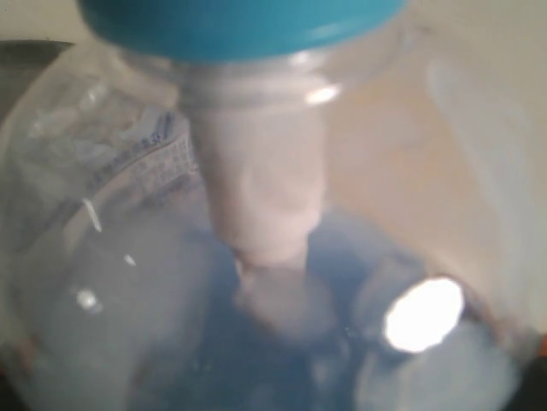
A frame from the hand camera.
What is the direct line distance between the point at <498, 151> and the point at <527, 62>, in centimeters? 7.5 cm
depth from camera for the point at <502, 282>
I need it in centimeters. 28.5 cm
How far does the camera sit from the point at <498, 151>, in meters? 0.370 m
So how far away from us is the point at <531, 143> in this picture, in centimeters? 37.9 cm
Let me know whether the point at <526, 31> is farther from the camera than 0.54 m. no
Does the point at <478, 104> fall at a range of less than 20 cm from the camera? no
